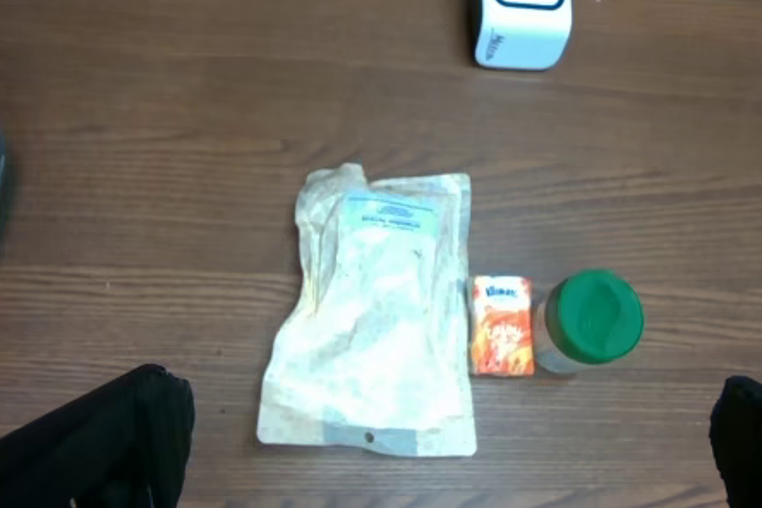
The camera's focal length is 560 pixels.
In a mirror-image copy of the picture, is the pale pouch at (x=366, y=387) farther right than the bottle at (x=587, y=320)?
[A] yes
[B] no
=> A
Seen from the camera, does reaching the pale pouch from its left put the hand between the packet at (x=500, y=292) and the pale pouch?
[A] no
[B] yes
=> A
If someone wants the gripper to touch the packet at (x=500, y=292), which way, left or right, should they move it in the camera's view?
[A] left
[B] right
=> B
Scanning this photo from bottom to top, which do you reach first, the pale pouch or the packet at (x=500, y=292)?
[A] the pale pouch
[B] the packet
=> A
